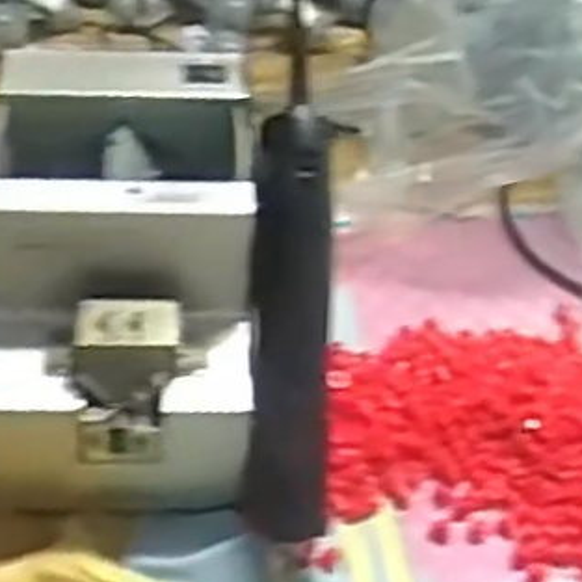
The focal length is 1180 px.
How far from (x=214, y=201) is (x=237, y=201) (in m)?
0.010

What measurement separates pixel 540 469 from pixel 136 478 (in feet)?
0.677

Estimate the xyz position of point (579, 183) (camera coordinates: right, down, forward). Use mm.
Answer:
(188, -71, 774)

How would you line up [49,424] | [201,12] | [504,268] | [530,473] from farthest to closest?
1. [201,12]
2. [504,268]
3. [530,473]
4. [49,424]

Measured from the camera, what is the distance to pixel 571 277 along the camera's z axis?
28.75 inches

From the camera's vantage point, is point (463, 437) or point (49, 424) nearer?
point (49, 424)

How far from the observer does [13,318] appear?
551 millimetres

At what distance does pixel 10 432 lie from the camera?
53.4cm

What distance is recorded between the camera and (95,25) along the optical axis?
2.933 feet

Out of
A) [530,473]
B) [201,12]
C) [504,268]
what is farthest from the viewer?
[201,12]

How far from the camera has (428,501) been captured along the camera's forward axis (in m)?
0.605

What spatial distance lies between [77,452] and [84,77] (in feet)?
0.637

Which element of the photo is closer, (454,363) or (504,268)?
(454,363)

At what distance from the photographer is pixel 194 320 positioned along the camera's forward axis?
0.574m

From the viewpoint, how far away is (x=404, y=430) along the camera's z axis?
1.999ft

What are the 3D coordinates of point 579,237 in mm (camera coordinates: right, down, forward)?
(182, -34, 749)

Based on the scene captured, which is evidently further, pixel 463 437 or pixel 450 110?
pixel 450 110

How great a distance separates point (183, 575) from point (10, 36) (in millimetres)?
465

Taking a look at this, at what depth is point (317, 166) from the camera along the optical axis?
575mm

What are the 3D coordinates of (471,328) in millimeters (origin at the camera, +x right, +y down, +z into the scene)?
(105, 21, 696)

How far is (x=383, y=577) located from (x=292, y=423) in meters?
0.083

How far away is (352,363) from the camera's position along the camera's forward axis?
656mm

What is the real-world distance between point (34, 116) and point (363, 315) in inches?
8.99
